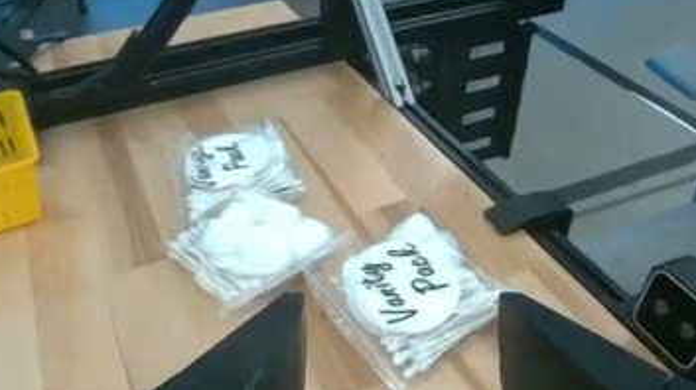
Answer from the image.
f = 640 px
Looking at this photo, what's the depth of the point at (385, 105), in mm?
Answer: 590 mm
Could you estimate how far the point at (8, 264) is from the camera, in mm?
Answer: 431 mm
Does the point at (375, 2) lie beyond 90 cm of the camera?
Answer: no
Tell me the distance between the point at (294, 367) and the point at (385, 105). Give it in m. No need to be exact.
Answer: 0.52 m
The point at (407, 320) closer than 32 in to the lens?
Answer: yes
